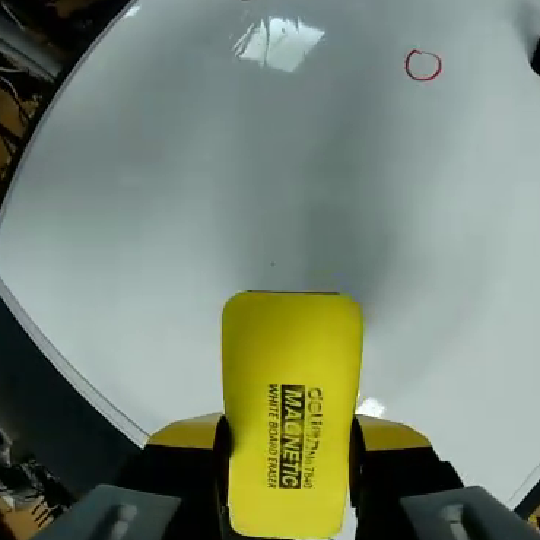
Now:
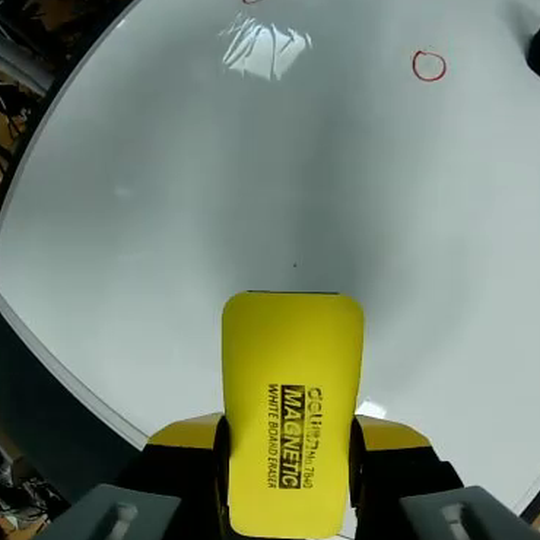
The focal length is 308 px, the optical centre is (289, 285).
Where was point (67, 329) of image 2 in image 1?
[68, 316]
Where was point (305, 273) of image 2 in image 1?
[303, 268]
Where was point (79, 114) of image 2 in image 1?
[86, 104]
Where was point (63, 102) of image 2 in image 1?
[70, 92]
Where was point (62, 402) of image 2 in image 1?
[60, 387]
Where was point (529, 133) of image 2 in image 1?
[535, 136]
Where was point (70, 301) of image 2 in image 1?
[72, 288]
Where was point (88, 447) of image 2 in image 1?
[84, 433]
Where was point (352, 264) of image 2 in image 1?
[350, 261]
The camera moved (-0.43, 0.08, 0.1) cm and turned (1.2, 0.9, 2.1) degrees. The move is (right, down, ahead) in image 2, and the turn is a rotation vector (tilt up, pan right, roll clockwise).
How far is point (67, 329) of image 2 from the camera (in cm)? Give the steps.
In image 1: (68, 316)
Lens distortion: too large to triangulate
Estimated depth ≈ 20.0 cm
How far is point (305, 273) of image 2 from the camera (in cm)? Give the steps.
In image 1: (303, 268)
Lens distortion: small
With the camera's turn undone = (303, 268) rotated by (-1.2, -0.9, -2.1) degrees = (298, 274)
Parallax in x = 298 - 305 = -7 px, too small to triangulate
Estimated depth ≈ 18.0 cm
